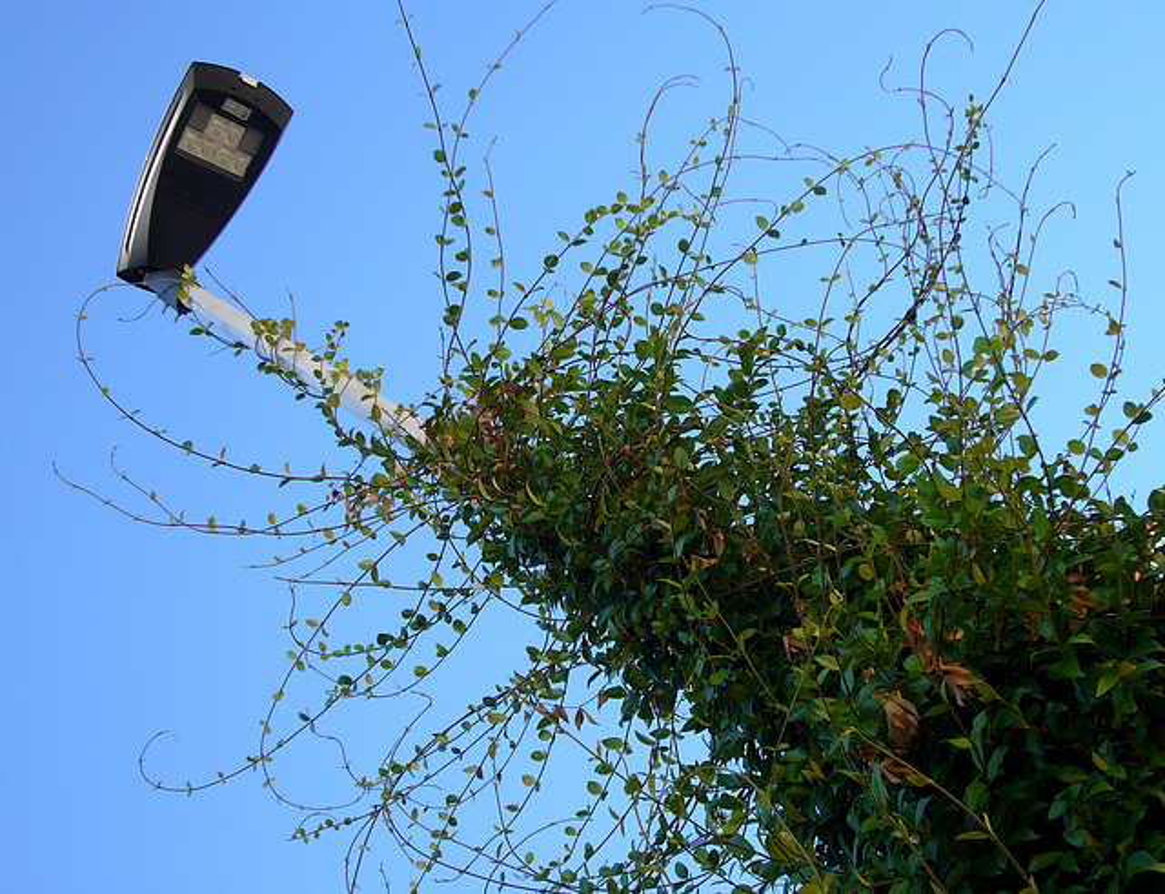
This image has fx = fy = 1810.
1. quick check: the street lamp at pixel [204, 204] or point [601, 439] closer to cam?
Point [601, 439]
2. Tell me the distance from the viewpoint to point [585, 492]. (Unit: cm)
366 cm
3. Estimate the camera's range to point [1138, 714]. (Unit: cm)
319 cm
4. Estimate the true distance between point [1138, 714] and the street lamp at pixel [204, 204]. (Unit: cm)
290 cm
